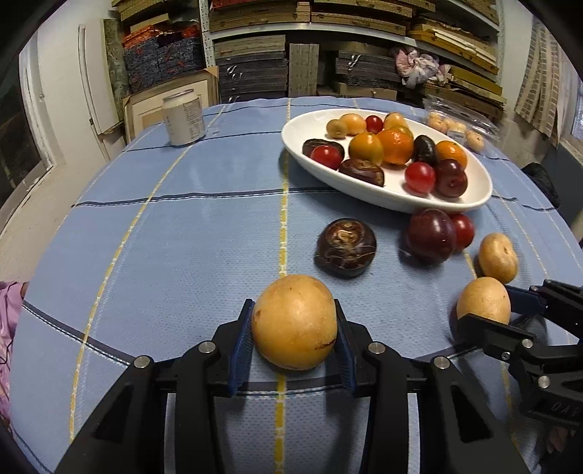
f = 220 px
What's the z-distance of pixel 231,138 from the camera? Use a full sentence.
The estimated depth of pixel 231,138 from the camera is 312 mm.

Compare the depth of pixel 404,189 and pixel 310,88; which is closer to the camera? Use a full sentence.
Checking pixel 404,189 against pixel 310,88, the one with less depth is pixel 404,189.

please estimate depth for pixel 464,129
Use a full sentence.
The photo places pixel 464,129 at a depth of 321 mm.

Length of the straight line joining pixel 464,129 and pixel 310,88? Use a full sentence.
The straight-line distance between pixel 464,129 and pixel 310,88 is 1021 mm.

Would pixel 405,298 be farther from the viewpoint than pixel 338,314? Answer yes or no.
Yes

